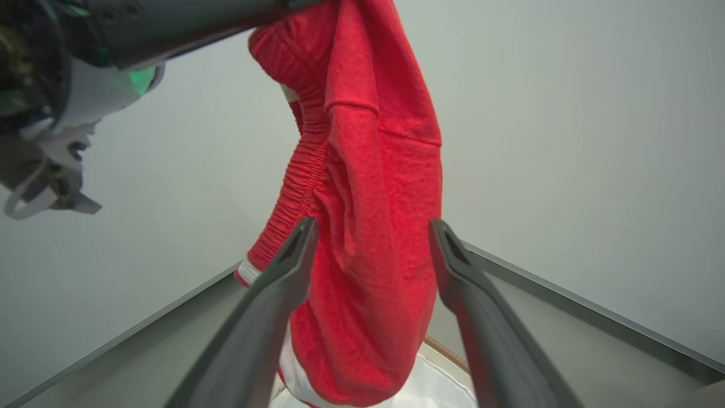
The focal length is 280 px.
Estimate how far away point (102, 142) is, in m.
0.364
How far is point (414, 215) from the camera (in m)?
0.139
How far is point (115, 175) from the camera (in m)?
0.391
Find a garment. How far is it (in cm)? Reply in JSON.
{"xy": [367, 169], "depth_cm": 11.6}
